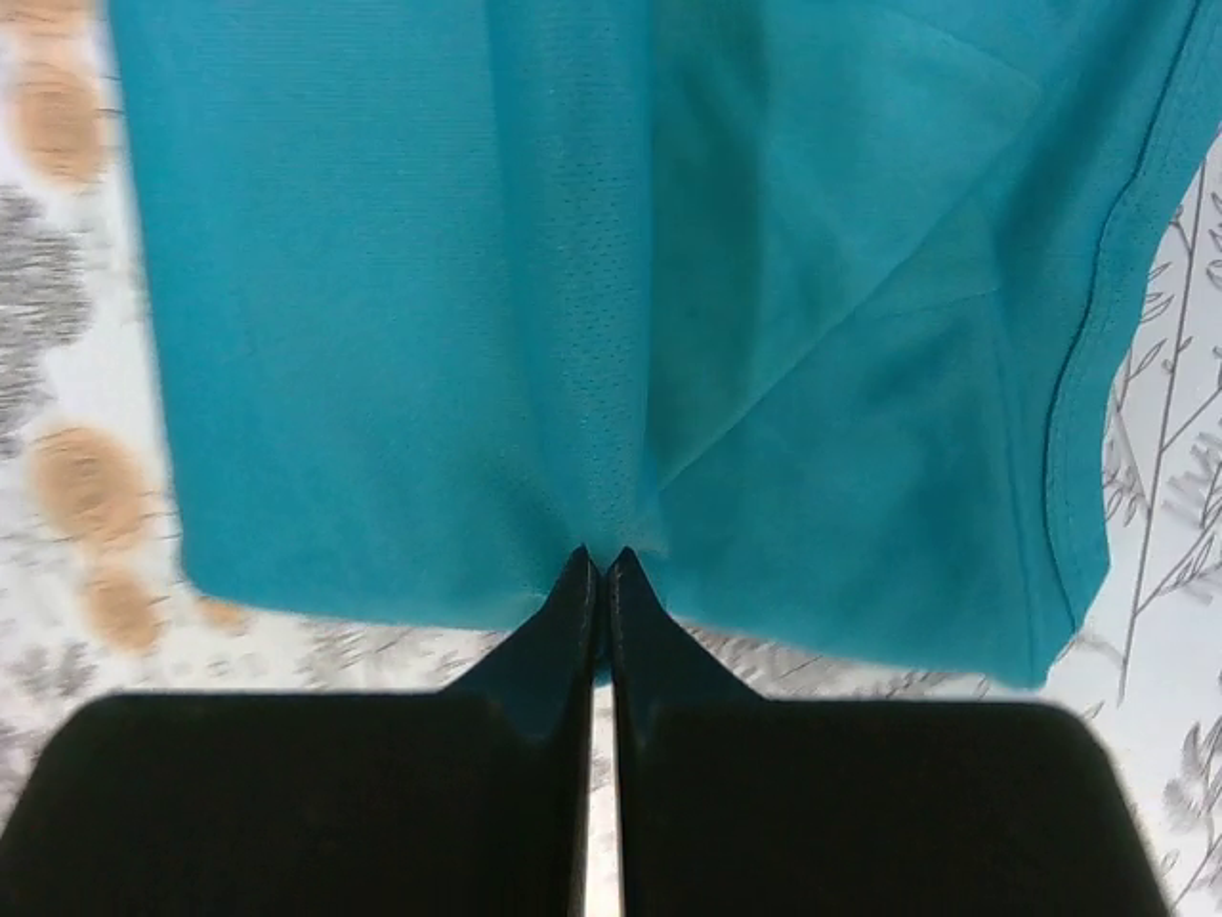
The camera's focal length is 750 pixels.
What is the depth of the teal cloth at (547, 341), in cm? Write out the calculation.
Real span ≈ 23.2 cm
Edge pixels: (157, 341), (1125, 341)
Apparent span = 1125 − 157 = 968 px
Depth = focal length × real span / apparent span = 750 × 23.2 / 968 = 18.0 cm
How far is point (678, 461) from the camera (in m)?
0.19
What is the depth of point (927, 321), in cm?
17.2
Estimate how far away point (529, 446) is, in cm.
17.6
